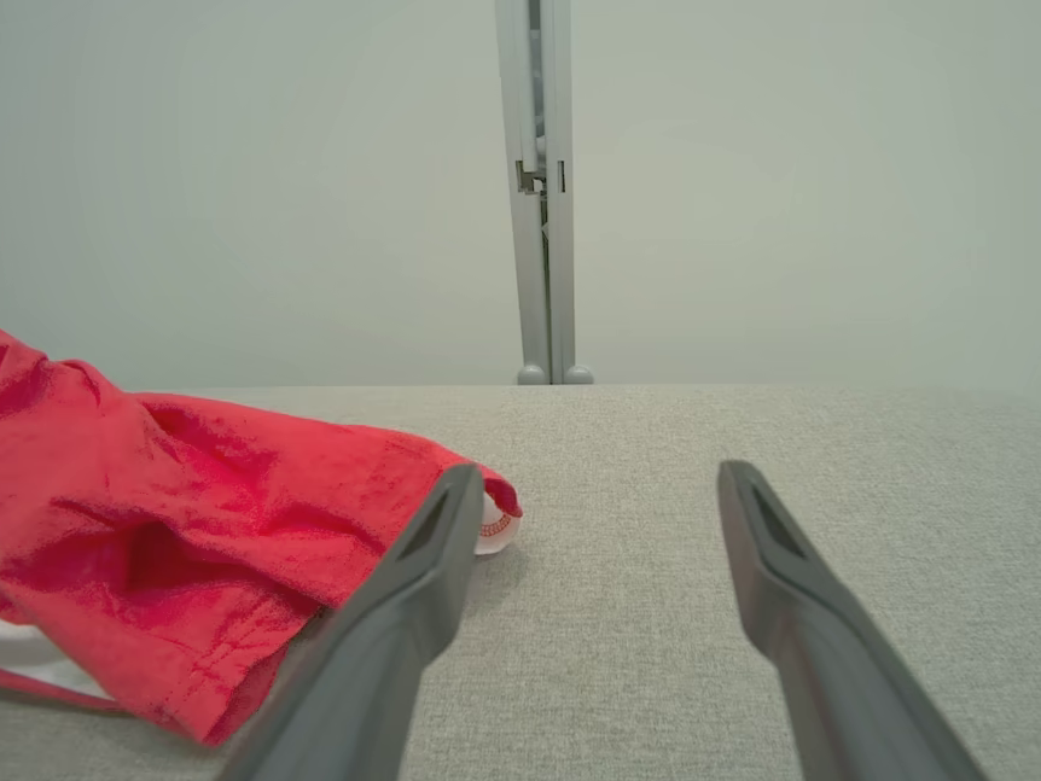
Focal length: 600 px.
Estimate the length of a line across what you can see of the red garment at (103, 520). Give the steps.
Real size: about 12.3 cm
Edge pixels: (56, 697), (138, 394)
Size in the image = sqrt((138 - 56)^2 + (697 - 394)^2) = 314 px
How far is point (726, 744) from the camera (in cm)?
21.1
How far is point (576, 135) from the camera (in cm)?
68.7
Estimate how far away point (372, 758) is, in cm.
6.5
